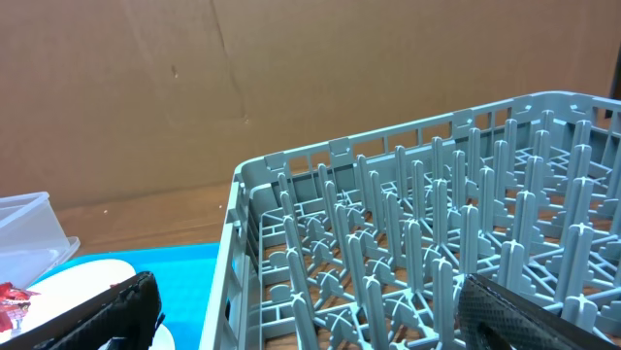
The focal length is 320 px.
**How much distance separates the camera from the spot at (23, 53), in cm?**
Around 55.8 centimetres

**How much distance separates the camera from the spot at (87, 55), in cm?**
Around 55.4 centimetres

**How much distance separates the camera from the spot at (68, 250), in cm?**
Around 50.6 centimetres

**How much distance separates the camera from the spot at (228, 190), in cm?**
Around 62.2 centimetres

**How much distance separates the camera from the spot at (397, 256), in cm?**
Around 34.0 centimetres

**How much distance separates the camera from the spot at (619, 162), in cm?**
Around 35.3 centimetres

